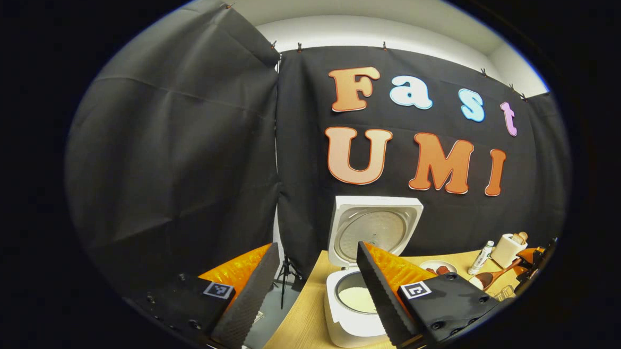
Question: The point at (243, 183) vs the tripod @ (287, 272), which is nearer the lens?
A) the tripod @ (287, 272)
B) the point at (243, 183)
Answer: B)

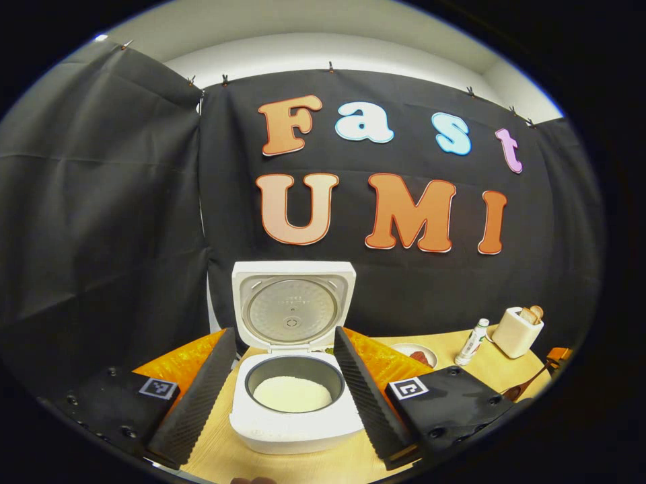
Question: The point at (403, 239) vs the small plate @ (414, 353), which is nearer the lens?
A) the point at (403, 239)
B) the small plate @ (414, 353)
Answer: B)

